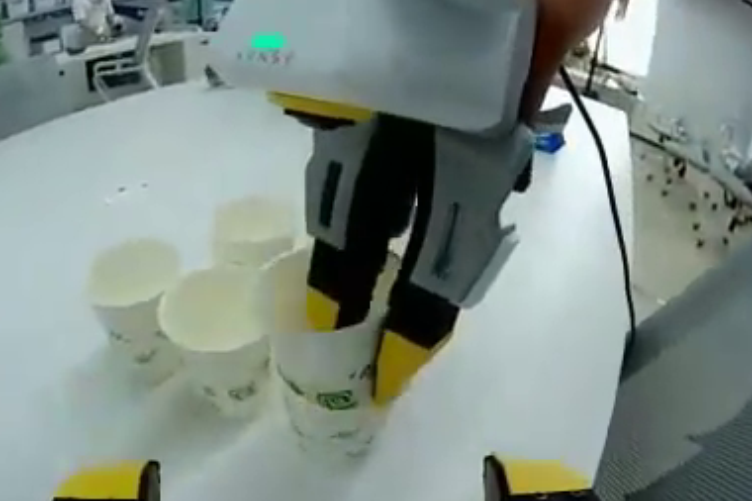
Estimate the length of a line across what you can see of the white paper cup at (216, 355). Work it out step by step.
True size ≈ 9.1 cm
Opposite edges: (203, 271), (226, 414)
Size in pixels = √((226 − 203)² + (414 − 271)²) = 145 px
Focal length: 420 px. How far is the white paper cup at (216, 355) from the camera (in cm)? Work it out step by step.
Depth = focal length × true size ÷ size in pixels = 420 × 9.1 ÷ 145 = 26.4 cm
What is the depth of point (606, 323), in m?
0.349
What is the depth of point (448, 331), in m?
0.165
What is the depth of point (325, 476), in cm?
23.5
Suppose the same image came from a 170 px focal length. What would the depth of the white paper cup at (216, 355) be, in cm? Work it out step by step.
Depth = focal length × true size ÷ size in pixels = 170 × 9.1 ÷ 145 = 10.7 cm
